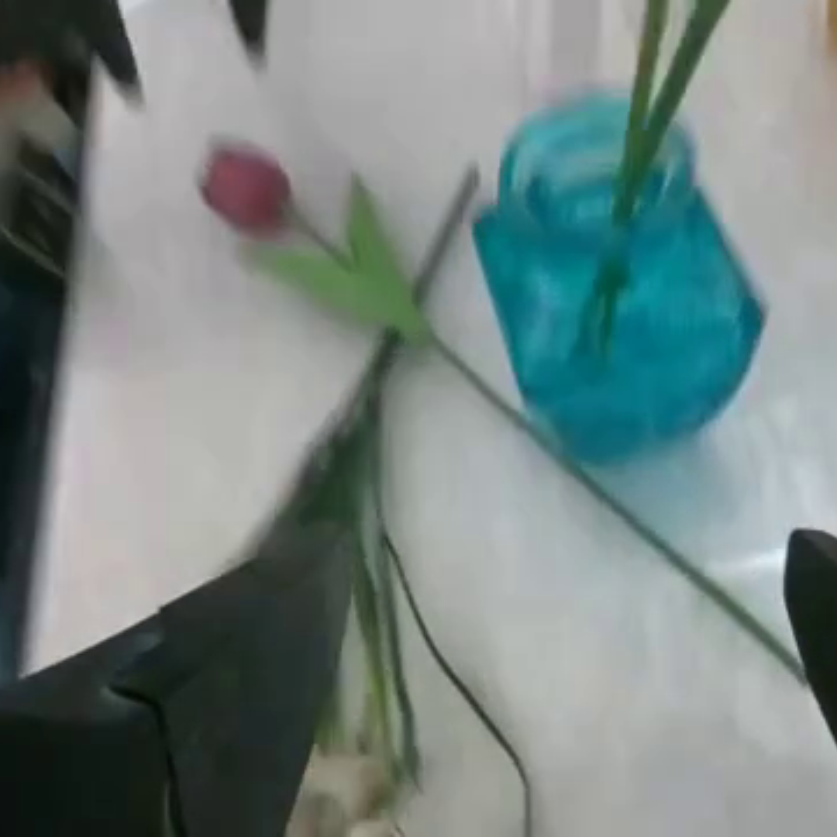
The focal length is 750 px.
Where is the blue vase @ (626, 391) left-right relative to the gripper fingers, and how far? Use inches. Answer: 0.9in right
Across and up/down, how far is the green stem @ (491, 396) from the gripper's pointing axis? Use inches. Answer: 0.6in left and 1.5in down
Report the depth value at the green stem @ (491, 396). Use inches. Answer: 11.7in
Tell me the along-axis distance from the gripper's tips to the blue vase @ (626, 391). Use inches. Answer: 3.7in
